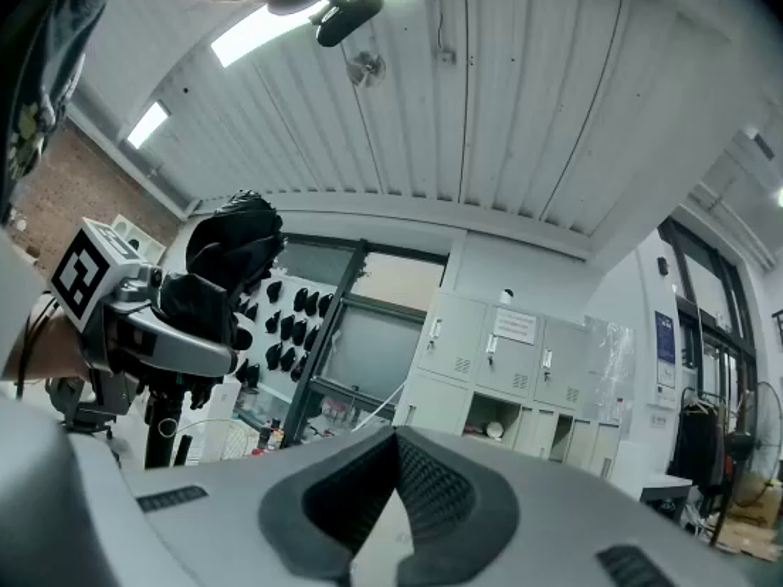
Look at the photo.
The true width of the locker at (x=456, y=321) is 26.2 centimetres.
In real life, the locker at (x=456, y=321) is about 39.2 centimetres long.
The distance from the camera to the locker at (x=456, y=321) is 106.2 centimetres.
